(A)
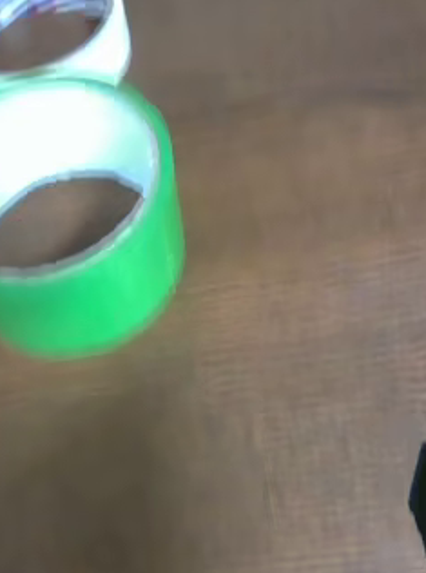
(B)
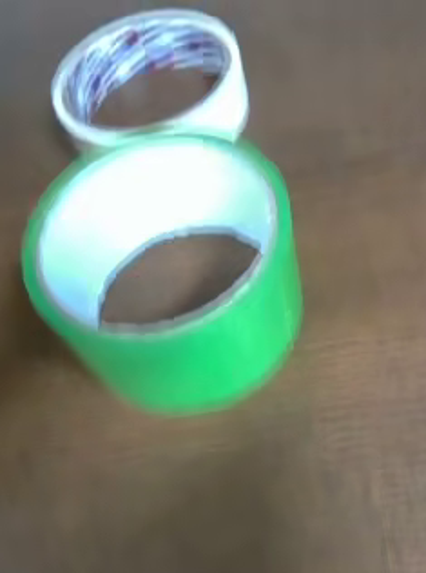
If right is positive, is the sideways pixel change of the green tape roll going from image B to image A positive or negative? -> negative
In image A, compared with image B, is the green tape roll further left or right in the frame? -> left
